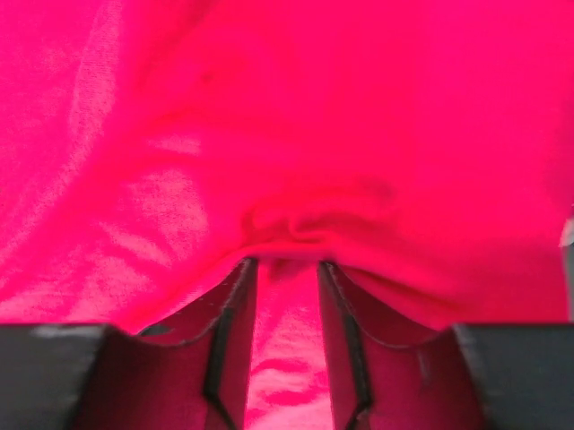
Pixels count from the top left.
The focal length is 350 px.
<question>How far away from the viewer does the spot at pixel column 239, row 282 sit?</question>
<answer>It's about 0.114 m away.</answer>
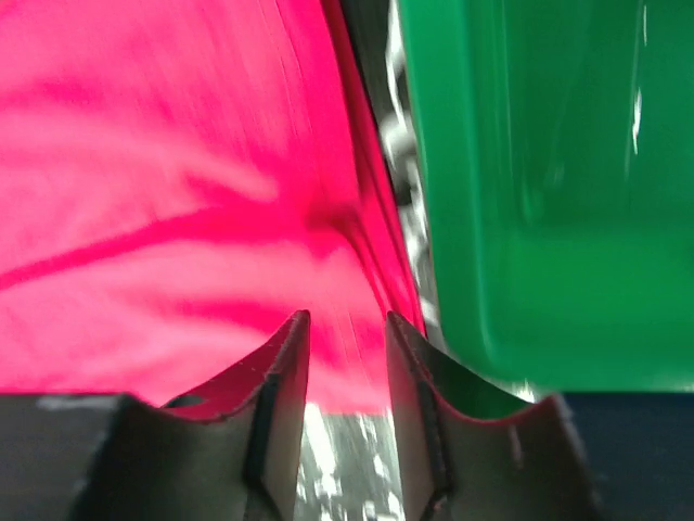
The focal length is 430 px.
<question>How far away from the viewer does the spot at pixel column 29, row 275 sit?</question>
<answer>It's about 0.251 m away.</answer>
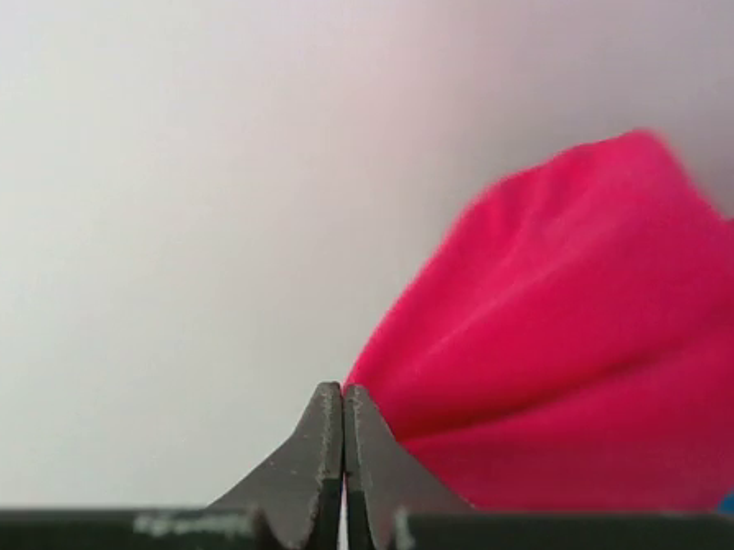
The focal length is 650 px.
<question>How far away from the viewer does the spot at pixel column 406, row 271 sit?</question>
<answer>It's about 0.409 m away.</answer>
